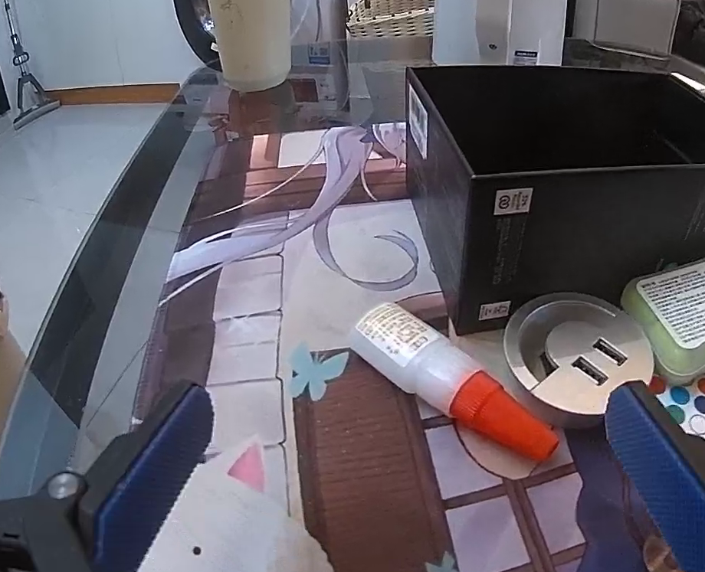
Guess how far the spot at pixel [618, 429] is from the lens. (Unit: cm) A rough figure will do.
10 cm.
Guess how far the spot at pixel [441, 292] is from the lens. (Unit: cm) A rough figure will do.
21 cm.
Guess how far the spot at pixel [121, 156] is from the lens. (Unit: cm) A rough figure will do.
140 cm.
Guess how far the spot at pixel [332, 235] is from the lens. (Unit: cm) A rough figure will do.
24 cm.
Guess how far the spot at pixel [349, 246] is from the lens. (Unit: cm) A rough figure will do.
24 cm.
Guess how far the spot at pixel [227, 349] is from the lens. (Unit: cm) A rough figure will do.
19 cm.
